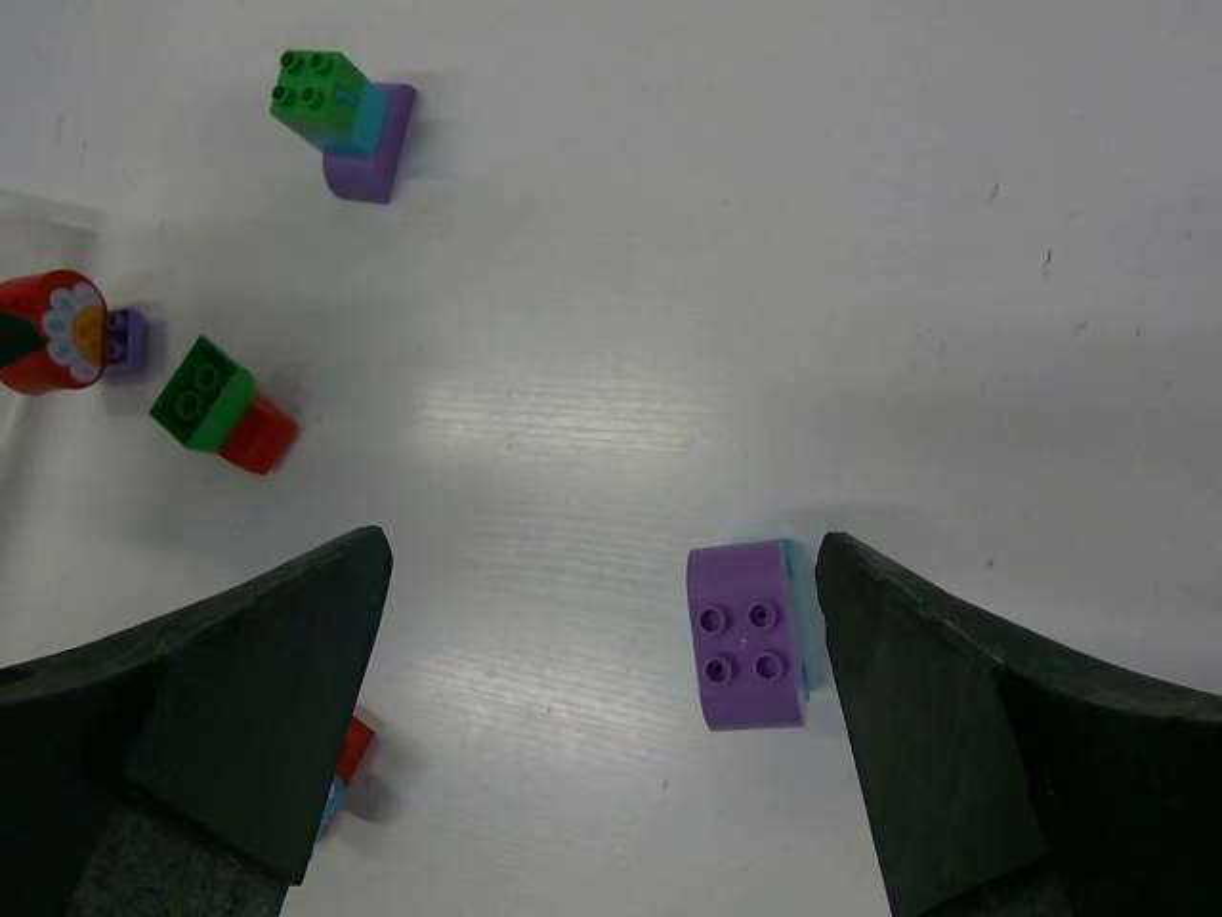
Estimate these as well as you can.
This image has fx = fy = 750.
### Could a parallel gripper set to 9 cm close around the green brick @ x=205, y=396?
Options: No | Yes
Yes

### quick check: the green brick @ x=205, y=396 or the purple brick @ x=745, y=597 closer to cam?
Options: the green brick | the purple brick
the purple brick

